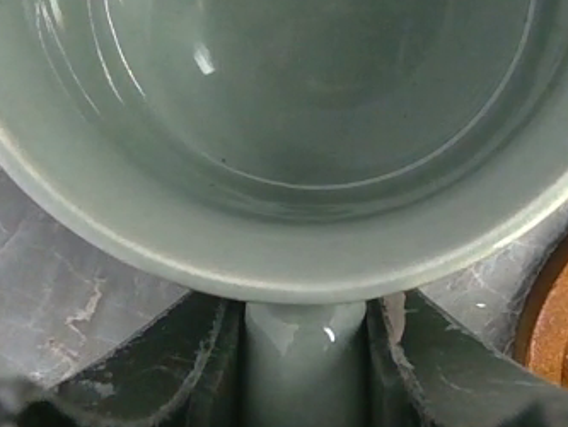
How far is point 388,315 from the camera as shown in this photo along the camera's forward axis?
0.327 feet

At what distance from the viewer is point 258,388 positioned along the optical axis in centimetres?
7.7

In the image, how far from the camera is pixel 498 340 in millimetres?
199

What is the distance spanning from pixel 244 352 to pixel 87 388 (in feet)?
0.064

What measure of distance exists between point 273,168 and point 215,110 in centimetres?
1.7

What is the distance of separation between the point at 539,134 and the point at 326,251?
31 mm

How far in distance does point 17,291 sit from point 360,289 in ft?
0.458

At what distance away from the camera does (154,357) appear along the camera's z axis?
0.084 meters

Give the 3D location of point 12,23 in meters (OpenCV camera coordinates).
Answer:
(-0.039, -0.028, 0.107)

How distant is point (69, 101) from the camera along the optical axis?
0.377ft

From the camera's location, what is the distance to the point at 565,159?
0.274ft

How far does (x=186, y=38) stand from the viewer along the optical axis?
0.148m

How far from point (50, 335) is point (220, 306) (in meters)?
0.115

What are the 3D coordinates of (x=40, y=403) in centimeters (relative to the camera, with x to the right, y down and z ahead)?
(-1.1, 0.9, 3.6)

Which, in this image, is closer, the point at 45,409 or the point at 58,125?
the point at 45,409

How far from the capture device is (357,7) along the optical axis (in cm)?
14.8

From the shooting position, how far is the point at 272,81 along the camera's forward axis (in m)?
0.151

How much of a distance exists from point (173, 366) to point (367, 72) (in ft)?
0.274

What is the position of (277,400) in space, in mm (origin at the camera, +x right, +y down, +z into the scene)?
(-1, 18, 73)

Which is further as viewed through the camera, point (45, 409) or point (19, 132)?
point (19, 132)
